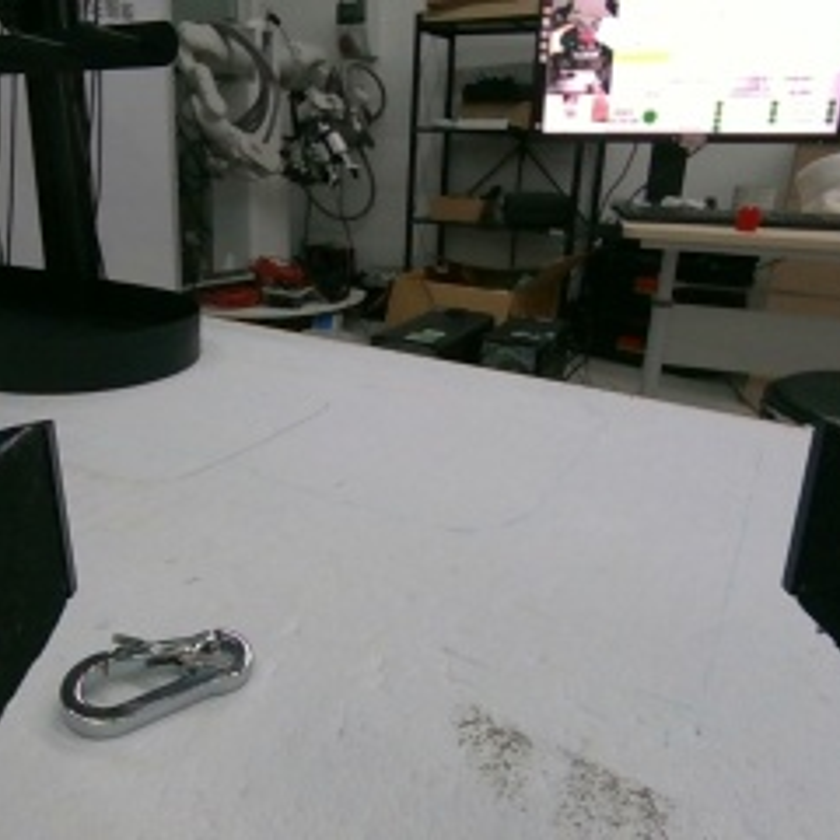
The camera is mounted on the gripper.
### how long the small silver metal carabiner clip near (x=208, y=656) is? Give it in cm. Tell me briefly.
Roughly 4.5 cm at its longest.

### Can you tell how far the small silver metal carabiner clip near (x=208, y=656) is from the camera? Give it in cm. Answer in a sentence.
It's 20.1 cm away.

